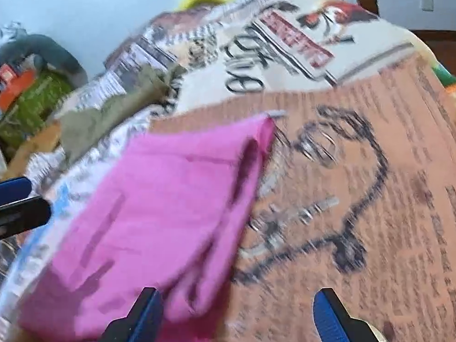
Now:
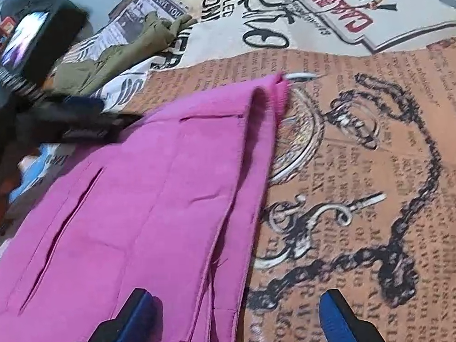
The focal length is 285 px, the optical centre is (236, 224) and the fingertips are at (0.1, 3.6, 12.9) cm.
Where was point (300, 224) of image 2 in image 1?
[274, 226]
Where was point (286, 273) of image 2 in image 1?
[266, 259]
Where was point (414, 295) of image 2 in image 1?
[364, 266]
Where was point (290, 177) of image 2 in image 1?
[266, 194]
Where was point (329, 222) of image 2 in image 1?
[296, 223]
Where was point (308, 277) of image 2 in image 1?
[282, 261]
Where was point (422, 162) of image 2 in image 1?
[370, 169]
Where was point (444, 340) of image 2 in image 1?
[395, 298]
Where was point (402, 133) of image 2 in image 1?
[355, 149]
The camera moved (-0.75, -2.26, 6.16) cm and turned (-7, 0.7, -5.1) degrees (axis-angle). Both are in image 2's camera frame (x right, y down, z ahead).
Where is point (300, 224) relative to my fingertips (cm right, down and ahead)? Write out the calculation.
Same point in image 1: (274, 226)
Lens distortion: small
With the camera's turn undone = (274, 226) rotated by (7, -0.7, 5.1) degrees = (272, 194)
Parallax in y = 194 − 224 = -30 px
Pixels from centre = 194 − 224 = -30 px
Depth = (focal length × move down − pixels from centre × move ahead) / parallax = (285 × (-2.26) − (-30) × 6.16) / (-30) = (-644.1 − (-184.8)) / (-30) = -459.3 / (-30) = 15.3 cm
Right of the camera = (x − centre x) × depth / focal length = (300 − 236) × 15.3 / 285 = 3.4 cm
Down from the camera = (y − centre y) × depth / focal length = (224 − 224) × 15.3 / 285 = 0.0 cm
From the fingertips = (right, down, depth) − fingertips = (3.4, 0.0, 15.3) − (0.1, 3.6, 12.9) = (3.3, -3.6, 2.4) cm
Between the fingers? no
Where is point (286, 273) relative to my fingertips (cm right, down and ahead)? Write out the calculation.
Same point in image 1: (266, 259)
Lens distortion: small
With the camera's turn undone = (266, 259) rotated by (7, -0.7, 5.1) degrees = (261, 226)
Parallax in y = 226 − 273 = -47 px
Pixels from centre = 226 − 224 = 2 px
Depth = (focal length × move down − pixels from centre × move ahead) / parallax = (285 × (-2.26) − 2 × 6.16) / (-47) = (-644.1 − 12.32) / (-47) = -656.42 / (-47) = 14.0 cm
Right of the camera = (x − centre x) × depth / focal length = (286 − 236) × 14.0 / 285 = 2.5 cm
Down from the camera = (y − centre y) × depth / focal length = (273 − 224) × 14.0 / 285 = 2.4 cm
From the fingertips = (right, down, depth) − fingertips = (2.5, 2.4, 14.0) − (0.1, 3.6, 12.9) = (2.4, -1.2, 1.1) cm
Between the fingers? maybe
